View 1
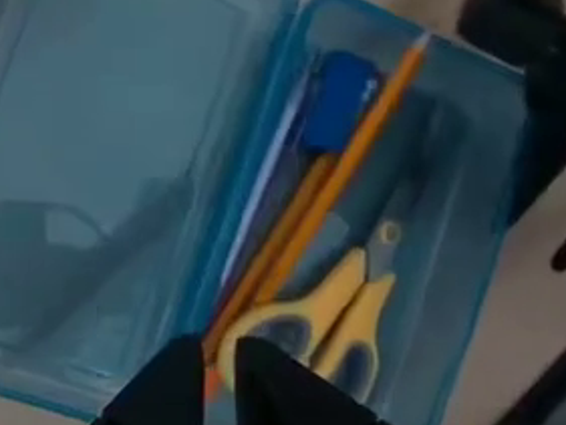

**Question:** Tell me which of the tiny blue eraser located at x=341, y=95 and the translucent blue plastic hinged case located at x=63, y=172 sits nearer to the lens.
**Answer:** the translucent blue plastic hinged case

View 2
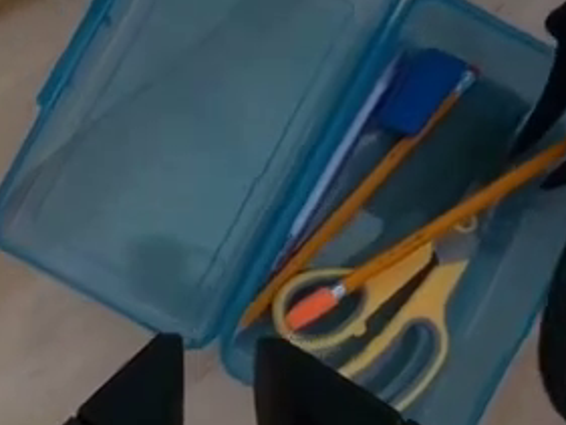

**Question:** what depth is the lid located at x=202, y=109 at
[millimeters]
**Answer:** approximately 339mm

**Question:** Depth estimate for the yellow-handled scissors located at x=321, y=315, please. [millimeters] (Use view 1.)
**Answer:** approximately 317mm

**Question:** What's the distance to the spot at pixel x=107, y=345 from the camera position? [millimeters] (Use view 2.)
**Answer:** approximately 320mm

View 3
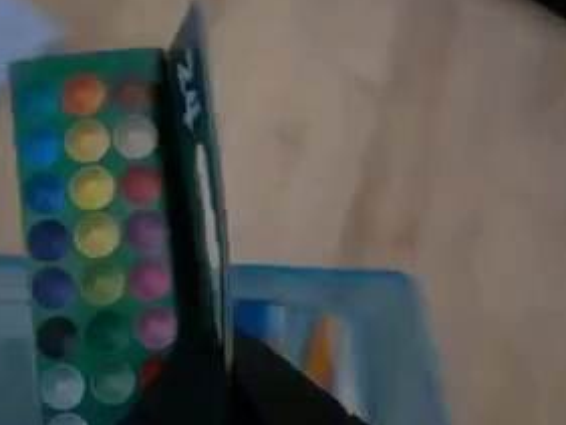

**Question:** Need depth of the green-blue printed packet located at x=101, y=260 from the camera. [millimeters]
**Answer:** approximately 107mm

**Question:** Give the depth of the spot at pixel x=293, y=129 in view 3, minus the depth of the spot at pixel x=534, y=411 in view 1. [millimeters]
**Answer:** 58mm

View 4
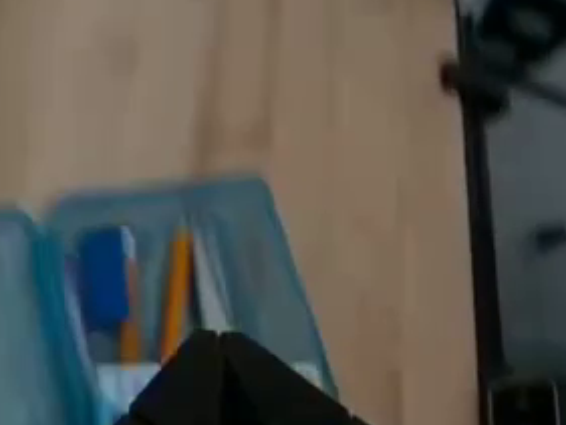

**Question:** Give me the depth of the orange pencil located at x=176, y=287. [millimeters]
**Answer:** approximately 339mm

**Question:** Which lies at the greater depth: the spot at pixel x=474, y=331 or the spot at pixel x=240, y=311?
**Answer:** the spot at pixel x=474, y=331

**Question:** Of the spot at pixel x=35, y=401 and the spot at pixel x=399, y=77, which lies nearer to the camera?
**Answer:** the spot at pixel x=35, y=401

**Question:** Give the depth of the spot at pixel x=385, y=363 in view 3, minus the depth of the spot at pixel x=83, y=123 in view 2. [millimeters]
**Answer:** 61mm

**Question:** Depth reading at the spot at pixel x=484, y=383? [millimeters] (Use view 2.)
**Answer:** approximately 358mm

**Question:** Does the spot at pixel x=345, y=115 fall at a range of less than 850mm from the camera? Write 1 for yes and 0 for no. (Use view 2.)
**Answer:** 1

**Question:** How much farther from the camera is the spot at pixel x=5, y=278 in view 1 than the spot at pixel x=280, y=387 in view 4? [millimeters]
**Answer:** 188mm

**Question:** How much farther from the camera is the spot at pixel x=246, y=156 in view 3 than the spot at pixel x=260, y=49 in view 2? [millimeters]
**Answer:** 55mm

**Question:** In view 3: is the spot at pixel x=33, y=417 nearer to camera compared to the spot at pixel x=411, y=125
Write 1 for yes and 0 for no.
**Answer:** 1

